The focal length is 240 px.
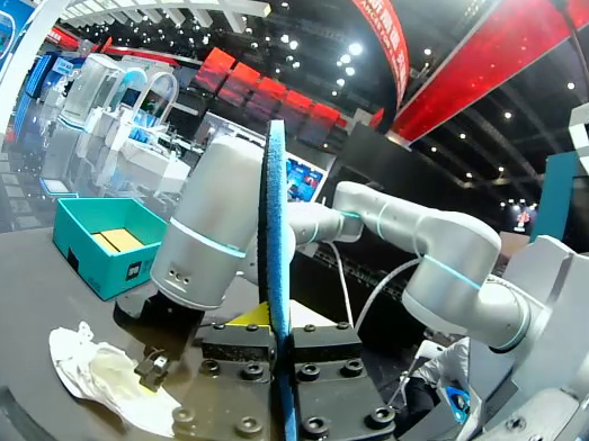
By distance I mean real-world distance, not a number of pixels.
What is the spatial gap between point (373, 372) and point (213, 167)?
7.704 ft

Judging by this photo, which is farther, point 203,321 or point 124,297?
point 203,321

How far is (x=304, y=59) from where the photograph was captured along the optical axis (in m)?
5.152

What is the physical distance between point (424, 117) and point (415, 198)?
10.371ft

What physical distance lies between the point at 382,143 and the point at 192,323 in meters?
2.372

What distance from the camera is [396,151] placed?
2181mm

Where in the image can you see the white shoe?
(110,378)

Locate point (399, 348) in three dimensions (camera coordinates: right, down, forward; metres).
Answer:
(1.297, 1.590, 2.447)

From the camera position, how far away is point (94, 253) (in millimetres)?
414

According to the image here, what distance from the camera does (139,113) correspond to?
4.020 metres

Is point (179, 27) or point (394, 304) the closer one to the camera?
point (394, 304)

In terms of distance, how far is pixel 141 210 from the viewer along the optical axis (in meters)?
0.778

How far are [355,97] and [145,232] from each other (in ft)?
21.358

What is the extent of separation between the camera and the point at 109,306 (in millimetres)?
433

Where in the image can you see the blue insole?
(276, 228)

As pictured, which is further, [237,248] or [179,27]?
[179,27]

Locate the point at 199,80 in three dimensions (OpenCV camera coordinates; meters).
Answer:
(-2.796, -4.132, 5.772)

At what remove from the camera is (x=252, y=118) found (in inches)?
243.37

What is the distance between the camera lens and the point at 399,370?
1.985 metres
